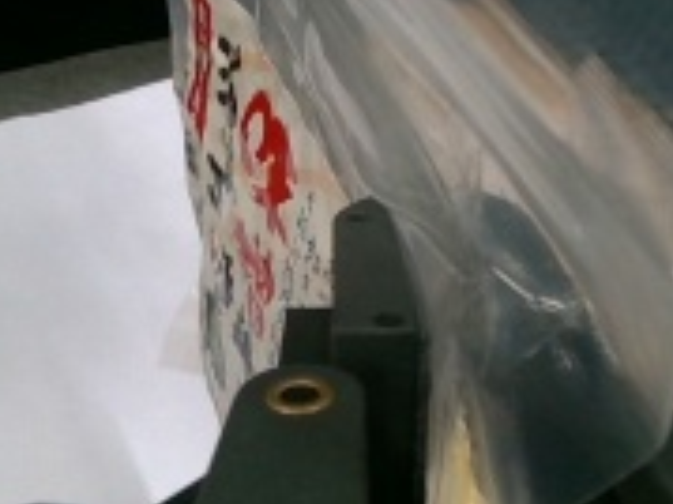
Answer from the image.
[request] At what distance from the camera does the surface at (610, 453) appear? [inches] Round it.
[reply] 3 in
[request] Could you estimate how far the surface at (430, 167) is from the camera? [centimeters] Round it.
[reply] 9 cm
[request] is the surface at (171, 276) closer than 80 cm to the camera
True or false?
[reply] true
